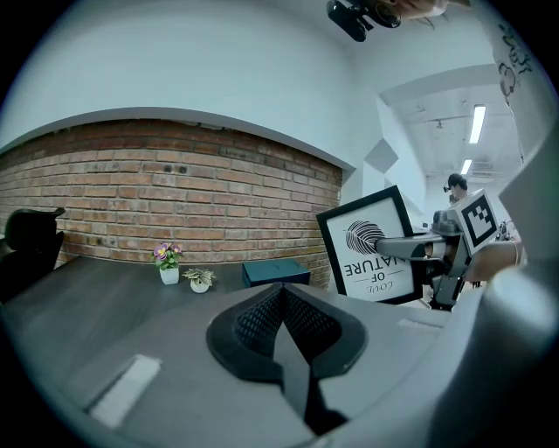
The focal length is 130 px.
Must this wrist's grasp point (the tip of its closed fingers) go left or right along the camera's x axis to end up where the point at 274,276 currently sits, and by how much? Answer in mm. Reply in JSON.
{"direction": "left", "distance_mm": 29}

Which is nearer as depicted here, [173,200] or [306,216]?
[173,200]

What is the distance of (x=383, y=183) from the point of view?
0.99 m

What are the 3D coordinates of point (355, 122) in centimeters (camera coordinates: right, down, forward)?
(57.8, -77.4, 80.7)

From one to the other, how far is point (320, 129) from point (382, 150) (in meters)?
0.51

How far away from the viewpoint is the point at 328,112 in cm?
68.7

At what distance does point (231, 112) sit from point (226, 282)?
27.15 inches

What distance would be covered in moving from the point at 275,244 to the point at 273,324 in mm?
675

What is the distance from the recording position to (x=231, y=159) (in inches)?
23.18

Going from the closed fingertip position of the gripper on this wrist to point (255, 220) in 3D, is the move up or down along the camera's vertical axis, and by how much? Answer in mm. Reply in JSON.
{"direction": "up", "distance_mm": 54}

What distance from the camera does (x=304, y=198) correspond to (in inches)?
32.37

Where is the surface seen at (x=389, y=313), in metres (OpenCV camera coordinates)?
(0.058, 0.050, 0.050)

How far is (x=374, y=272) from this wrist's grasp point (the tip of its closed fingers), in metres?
0.18

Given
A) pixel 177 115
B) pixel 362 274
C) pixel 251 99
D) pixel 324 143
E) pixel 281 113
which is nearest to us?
pixel 362 274

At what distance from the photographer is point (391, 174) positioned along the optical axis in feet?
3.96

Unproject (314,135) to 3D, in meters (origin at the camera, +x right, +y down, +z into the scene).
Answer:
(0.189, -0.480, 0.649)

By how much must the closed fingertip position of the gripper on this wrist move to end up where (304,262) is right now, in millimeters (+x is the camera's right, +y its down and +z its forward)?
(155, 232, 777)

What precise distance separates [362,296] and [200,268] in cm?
62.2

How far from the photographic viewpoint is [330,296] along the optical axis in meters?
0.08

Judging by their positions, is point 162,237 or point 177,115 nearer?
point 177,115

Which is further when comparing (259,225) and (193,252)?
(259,225)

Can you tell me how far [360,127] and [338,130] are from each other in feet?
0.78

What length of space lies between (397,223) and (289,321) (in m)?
0.22

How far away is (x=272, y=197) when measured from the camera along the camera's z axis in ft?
2.36

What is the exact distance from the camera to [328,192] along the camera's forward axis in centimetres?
92.4

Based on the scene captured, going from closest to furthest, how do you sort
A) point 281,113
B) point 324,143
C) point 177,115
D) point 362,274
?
1. point 362,274
2. point 177,115
3. point 281,113
4. point 324,143

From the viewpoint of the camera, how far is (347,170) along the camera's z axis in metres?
0.92
